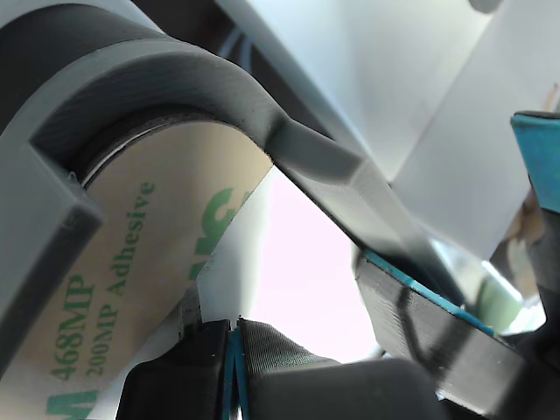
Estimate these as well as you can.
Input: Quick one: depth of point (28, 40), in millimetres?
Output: 113 mm.
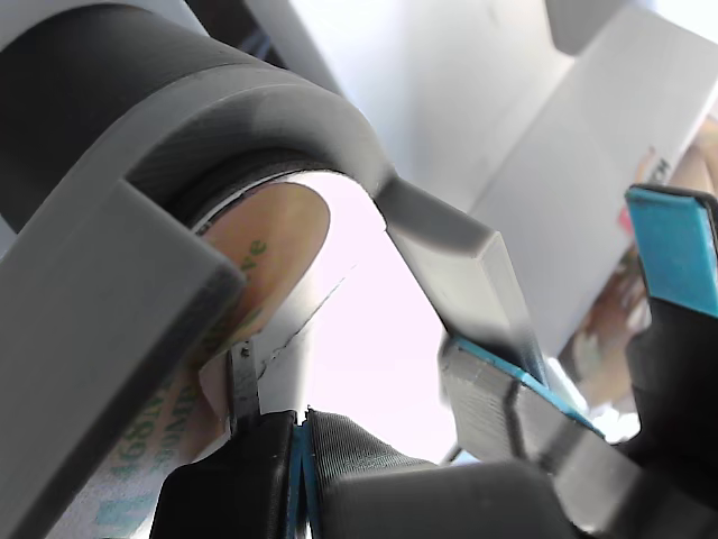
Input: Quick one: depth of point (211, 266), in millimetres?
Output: 80 mm.
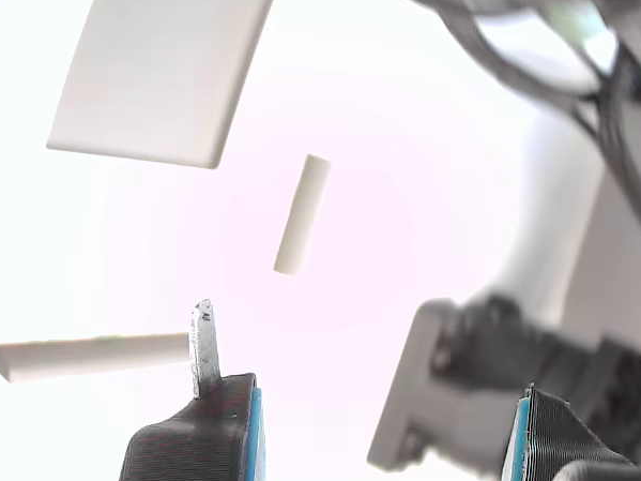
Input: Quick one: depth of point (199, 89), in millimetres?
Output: 255 mm.
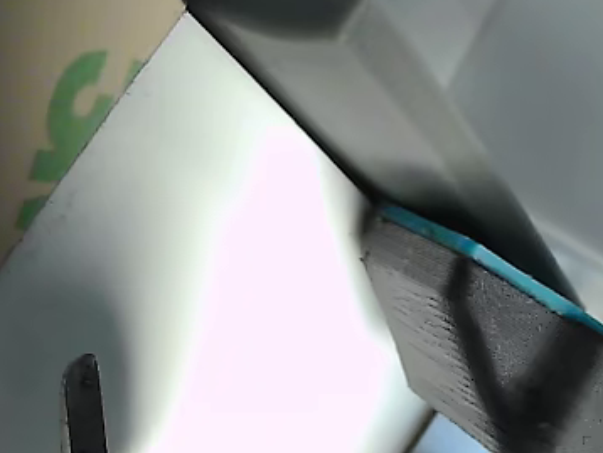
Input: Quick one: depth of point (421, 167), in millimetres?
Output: 135 mm.
